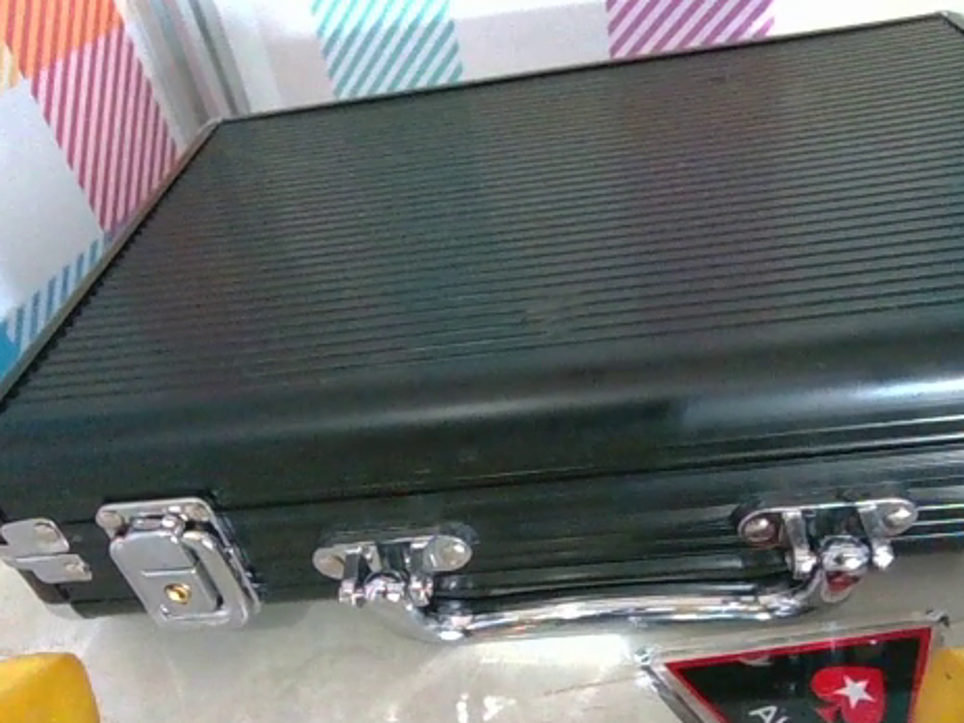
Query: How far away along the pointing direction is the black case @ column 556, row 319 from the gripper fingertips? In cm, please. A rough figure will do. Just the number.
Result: 10
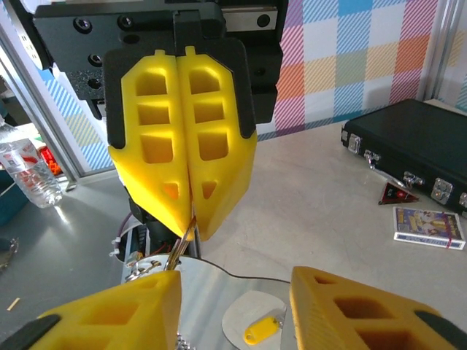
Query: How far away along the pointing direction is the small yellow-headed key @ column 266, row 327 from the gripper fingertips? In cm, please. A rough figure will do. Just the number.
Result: 18
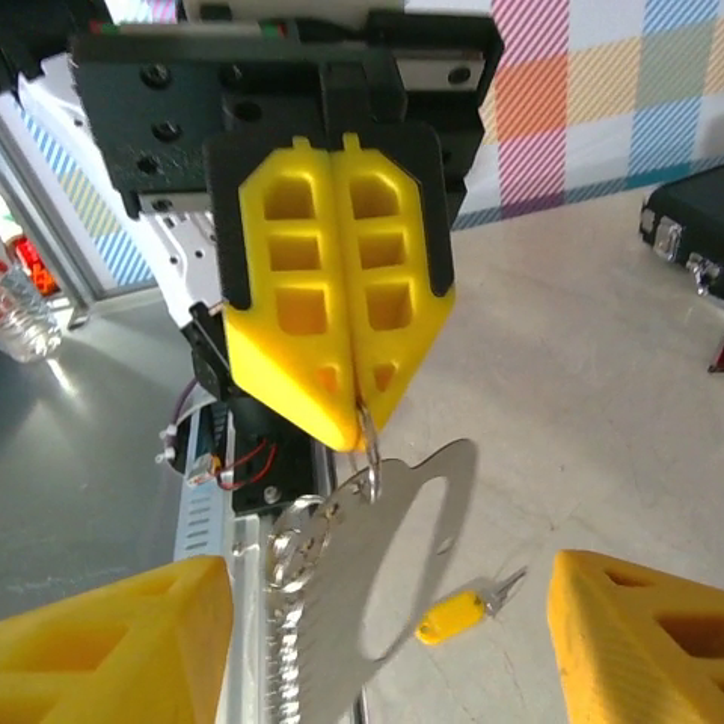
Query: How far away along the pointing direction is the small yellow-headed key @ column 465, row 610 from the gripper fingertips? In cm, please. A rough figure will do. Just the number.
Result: 21
